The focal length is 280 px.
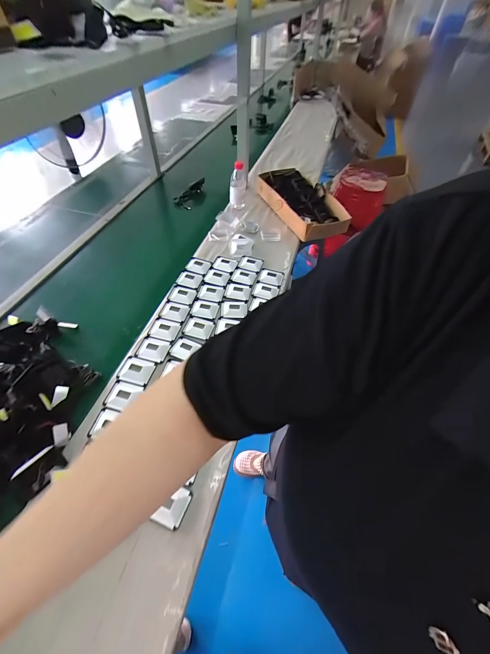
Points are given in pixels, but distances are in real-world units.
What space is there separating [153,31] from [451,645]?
3.058ft

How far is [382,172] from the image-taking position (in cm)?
208.7

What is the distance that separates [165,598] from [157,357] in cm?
45.9

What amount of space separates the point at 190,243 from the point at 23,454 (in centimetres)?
101.2

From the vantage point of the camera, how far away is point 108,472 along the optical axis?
0.22m

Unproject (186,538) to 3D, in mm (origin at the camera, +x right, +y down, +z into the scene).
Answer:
(-105, 380, 496)

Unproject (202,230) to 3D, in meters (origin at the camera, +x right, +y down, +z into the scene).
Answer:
(-0.198, -0.449, 1.289)

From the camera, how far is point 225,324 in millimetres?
787

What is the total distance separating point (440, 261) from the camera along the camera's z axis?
0.14 meters

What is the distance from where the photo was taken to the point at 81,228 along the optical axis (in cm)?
123.0

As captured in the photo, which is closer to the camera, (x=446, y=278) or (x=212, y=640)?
(x=446, y=278)

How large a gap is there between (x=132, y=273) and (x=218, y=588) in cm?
132.4

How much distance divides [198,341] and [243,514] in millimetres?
863

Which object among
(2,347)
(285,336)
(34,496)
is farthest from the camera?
(2,347)

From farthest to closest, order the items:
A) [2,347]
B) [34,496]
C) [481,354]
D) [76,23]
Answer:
[2,347], [34,496], [76,23], [481,354]

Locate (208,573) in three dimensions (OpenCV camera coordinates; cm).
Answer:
(-13.7, 92.1, 102.9)

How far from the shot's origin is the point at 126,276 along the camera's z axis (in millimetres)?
1296

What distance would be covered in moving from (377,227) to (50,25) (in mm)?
662

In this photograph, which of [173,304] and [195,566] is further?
[173,304]

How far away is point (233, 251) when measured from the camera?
1.01 m

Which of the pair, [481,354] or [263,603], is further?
[263,603]

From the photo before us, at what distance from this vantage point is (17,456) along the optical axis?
0.53 meters

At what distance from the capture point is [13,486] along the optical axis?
512 millimetres
